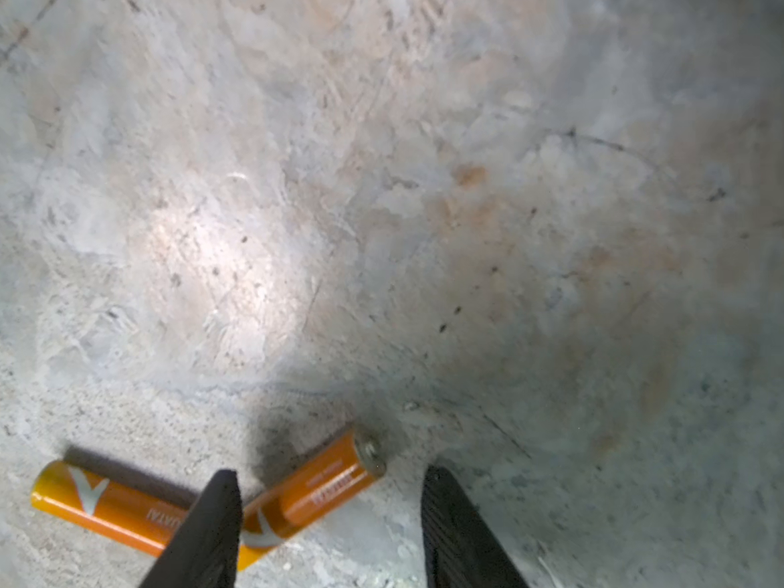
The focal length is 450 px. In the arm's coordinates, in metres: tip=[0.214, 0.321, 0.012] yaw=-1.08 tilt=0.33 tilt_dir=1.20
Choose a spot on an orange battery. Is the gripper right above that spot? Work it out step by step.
Orange battery: at (76, 496)
Where the gripper would land: (323, 495)
Error right in the image ≈ -0.059 m
Error up in the image ≈ -0.008 m
Image right, in the arm's axes = (cos(yaw), sin(yaw)) = (cos(-1.08), sin(-1.08)) = (0.471, -0.882)
Image up, in the arm's axes = (-sin(yaw), cos(yaw)) = (0.882, 0.471)
Move = error right × image right + error up × image up = -0.059 × (0.471, -0.882) + (-0.008) × (0.882, 0.471) = (-0.035, 0.048) m
New position = tip + move = (0.214, 0.321) + (-0.035, 0.048) = (0.179, 0.369) m
Distance to move = √((-0.035)² + 0.048²) = 0.059 m
Lined up (within 0.02 m)? 0.059 ≥ 0.02, so no
